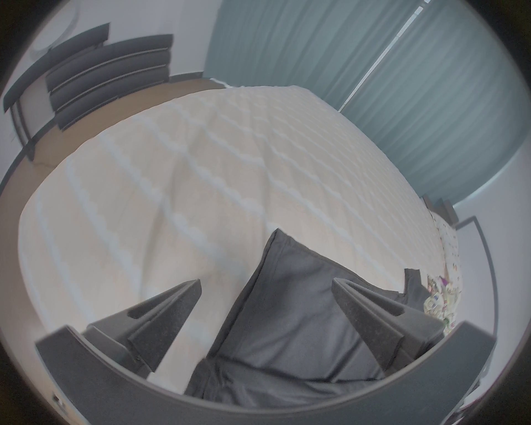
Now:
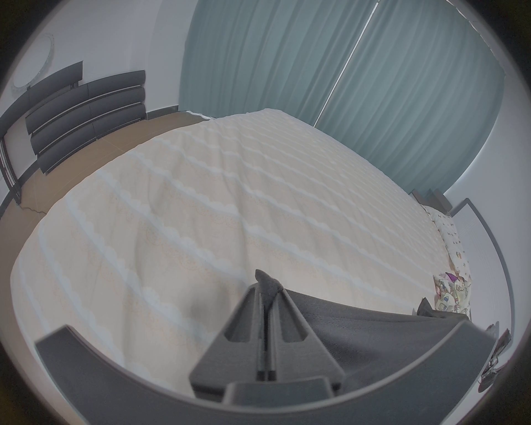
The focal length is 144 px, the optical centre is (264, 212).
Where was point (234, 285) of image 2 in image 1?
[258, 220]
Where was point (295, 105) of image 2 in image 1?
[323, 87]
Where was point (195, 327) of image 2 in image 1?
[218, 251]
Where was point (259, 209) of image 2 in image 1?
[282, 167]
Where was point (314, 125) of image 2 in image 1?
[339, 110]
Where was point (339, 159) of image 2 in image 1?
[359, 145]
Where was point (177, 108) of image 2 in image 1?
[201, 74]
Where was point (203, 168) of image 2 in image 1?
[234, 126]
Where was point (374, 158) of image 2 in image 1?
[392, 155]
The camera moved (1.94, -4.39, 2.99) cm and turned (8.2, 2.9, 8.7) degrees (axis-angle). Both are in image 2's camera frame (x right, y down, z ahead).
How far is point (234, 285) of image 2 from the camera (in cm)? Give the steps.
Same point in image 1: (258, 220)
Lens distortion: too large to triangulate
Depth by eye: about 15.3 cm
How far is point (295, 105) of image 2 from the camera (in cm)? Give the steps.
Same point in image 1: (323, 87)
Lens distortion: too large to triangulate
Depth by eye: about 114.0 cm
